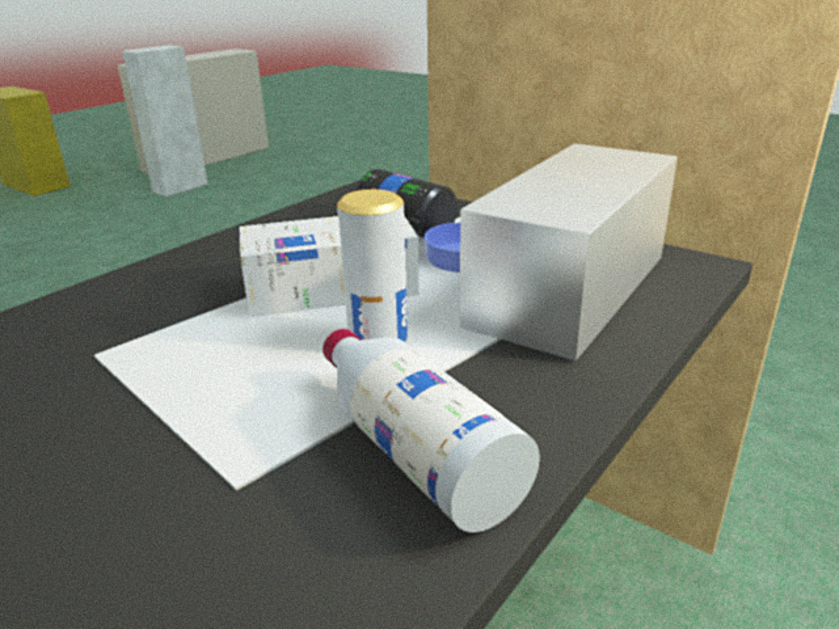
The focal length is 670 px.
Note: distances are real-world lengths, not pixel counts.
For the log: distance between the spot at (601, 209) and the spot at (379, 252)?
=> 0.189 m.
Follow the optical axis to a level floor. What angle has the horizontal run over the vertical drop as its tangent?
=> 62°.
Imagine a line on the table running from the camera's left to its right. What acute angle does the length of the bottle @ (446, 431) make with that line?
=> 56°.
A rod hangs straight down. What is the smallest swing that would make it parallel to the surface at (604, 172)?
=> 90°.
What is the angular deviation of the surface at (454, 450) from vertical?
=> 51°.
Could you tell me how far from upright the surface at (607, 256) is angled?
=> 0°.
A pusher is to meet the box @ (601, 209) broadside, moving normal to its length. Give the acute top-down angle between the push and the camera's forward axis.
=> 57°.
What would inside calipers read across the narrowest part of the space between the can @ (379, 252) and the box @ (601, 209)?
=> 0.051 m.
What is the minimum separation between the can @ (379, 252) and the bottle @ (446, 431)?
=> 0.029 m.
